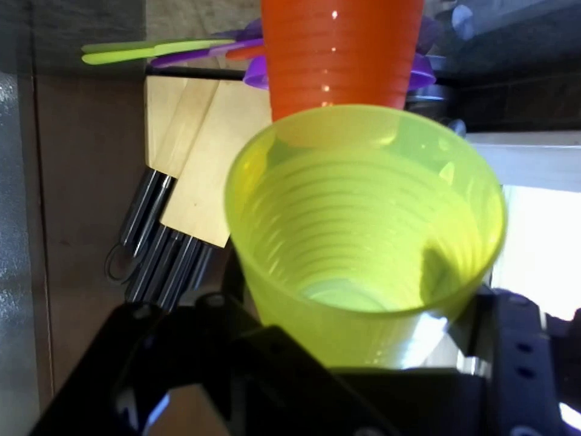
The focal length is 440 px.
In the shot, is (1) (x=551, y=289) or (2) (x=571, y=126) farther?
(1) (x=551, y=289)

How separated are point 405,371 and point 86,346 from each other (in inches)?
27.23

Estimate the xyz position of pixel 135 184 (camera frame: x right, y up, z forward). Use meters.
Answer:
(-0.234, 0.050, 0.655)

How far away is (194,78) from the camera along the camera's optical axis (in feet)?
1.808

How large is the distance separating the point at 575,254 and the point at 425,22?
455 millimetres

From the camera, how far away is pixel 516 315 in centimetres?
11.7

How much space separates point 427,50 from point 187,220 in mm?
339

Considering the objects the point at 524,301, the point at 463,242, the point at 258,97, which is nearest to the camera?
the point at 524,301

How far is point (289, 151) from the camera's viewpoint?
0.530 feet

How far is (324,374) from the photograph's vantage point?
86 millimetres

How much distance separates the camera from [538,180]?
2.043 feet

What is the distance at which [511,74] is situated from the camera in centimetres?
53.6

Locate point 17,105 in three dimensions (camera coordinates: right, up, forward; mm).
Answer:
(-384, 158, 599)

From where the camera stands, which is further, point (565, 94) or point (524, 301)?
point (565, 94)

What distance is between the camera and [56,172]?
62.1cm

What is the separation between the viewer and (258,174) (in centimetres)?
15.7

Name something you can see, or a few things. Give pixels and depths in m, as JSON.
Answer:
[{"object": "yellow cup", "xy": [351, 241], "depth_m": 0.190}]

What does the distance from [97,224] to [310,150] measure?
1.860ft
